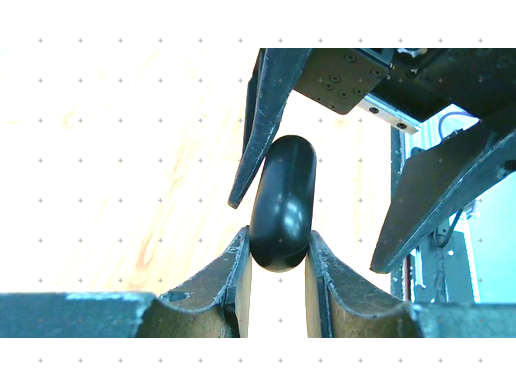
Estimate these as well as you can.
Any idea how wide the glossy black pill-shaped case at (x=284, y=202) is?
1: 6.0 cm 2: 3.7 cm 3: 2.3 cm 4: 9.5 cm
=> 3
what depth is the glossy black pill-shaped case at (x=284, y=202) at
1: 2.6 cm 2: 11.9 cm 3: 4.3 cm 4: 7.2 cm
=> 2
